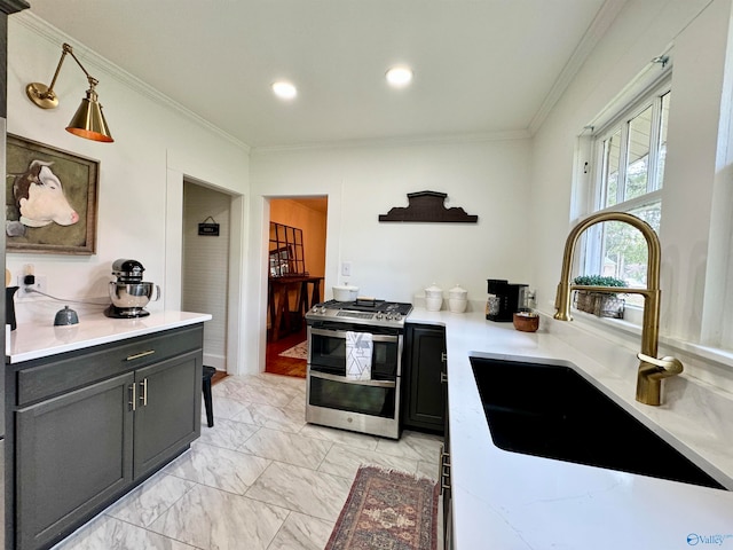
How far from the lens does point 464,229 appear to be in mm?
2877

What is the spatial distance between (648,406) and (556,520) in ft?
2.23

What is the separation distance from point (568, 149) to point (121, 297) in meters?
2.86

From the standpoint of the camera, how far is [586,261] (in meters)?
1.75

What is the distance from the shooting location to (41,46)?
165 centimetres

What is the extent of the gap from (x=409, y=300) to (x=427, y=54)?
197 cm

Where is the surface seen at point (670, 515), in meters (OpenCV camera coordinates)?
(0.49, 0.39, 0.50)

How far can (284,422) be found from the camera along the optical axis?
2.51 meters

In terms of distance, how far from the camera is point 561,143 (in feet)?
6.59

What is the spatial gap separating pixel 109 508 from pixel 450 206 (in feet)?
10.1

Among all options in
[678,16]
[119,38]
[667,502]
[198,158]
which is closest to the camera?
[667,502]

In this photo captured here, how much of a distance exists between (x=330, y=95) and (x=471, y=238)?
5.54 feet

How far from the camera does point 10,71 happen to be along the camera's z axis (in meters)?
1.54

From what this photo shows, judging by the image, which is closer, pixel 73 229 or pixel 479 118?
pixel 73 229

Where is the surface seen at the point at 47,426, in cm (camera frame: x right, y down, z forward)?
(-132, 63, 128)

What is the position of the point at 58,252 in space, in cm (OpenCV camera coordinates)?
(-175, -13, 176)

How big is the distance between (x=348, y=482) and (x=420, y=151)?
8.94ft

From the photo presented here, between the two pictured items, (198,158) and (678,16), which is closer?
(678,16)

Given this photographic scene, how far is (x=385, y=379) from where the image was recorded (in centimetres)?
232

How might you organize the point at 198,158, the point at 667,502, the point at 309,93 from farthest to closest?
1. the point at 198,158
2. the point at 309,93
3. the point at 667,502

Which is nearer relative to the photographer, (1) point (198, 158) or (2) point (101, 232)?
(2) point (101, 232)

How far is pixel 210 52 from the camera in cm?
181

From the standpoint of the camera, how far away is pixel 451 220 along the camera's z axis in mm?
2873
